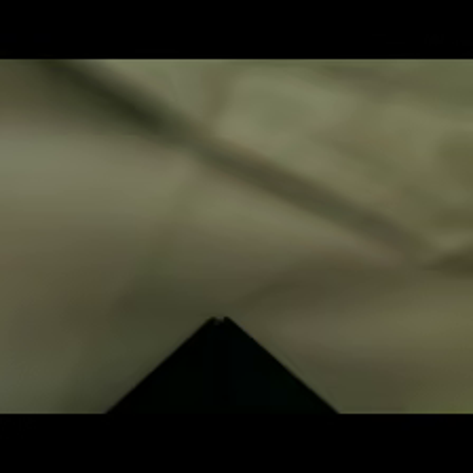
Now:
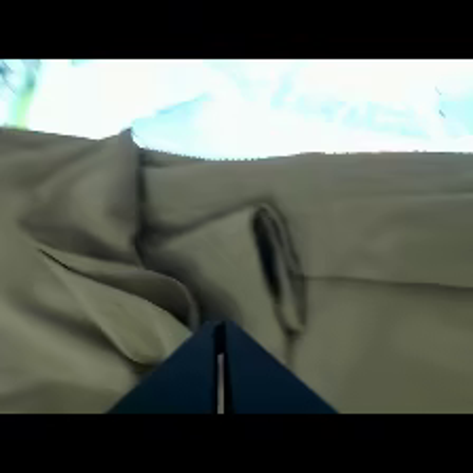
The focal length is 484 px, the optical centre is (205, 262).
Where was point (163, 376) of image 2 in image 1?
on the gripper
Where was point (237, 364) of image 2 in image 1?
on the gripper
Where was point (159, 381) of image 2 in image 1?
on the gripper
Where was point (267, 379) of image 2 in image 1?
on the gripper
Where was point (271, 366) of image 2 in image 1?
on the gripper
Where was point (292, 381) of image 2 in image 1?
on the gripper
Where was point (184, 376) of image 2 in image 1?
on the gripper
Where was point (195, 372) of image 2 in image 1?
on the gripper
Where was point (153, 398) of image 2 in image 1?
on the gripper
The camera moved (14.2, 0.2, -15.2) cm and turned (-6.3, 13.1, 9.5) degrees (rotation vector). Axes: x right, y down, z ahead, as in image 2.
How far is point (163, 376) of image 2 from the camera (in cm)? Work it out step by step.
Match in image 1: it moves with the camera, so can't triangulate
Estimated depth ~ 11.9 cm
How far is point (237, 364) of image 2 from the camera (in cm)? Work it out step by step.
Match in image 1: it moves with the camera, so can't triangulate
Estimated depth ~ 12.8 cm
